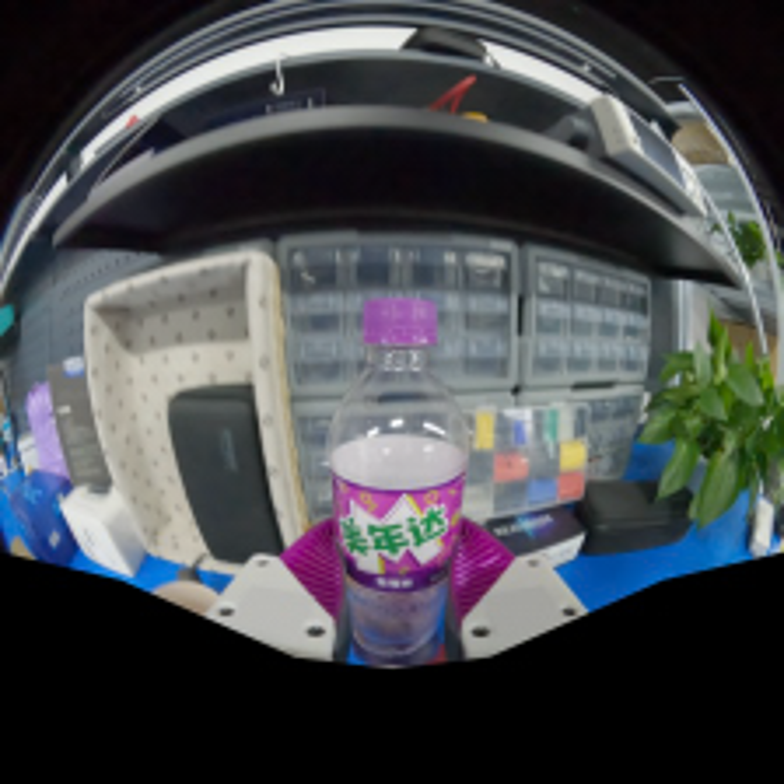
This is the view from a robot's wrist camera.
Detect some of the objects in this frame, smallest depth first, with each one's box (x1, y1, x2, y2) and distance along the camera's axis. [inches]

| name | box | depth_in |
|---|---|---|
| black case | [168, 385, 284, 564] | 9.5 |
| clear plastic drawer cabinet | [276, 231, 518, 399] | 12.2 |
| colorful block | [494, 452, 528, 483] | 13.0 |
| colorful block | [472, 410, 497, 452] | 13.0 |
| colorful block | [528, 480, 556, 508] | 13.1 |
| colorful block | [556, 472, 584, 500] | 13.3 |
| colorful block | [560, 441, 588, 472] | 13.4 |
| clear plastic drawer cabinet | [518, 245, 651, 388] | 13.9 |
| clear plastic drawer cabinet | [518, 385, 644, 480] | 15.8 |

